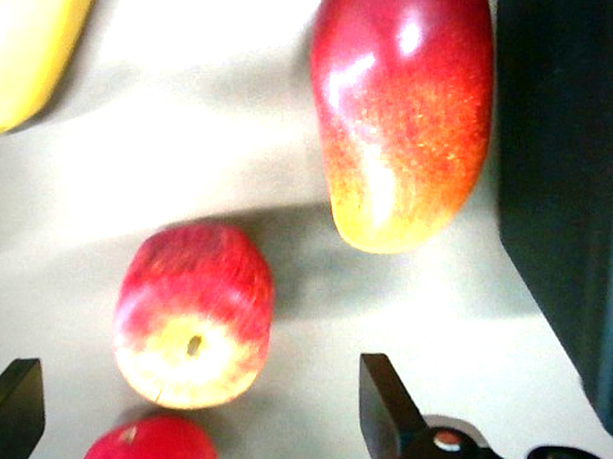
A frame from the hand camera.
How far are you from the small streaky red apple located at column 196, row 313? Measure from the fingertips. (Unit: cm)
4
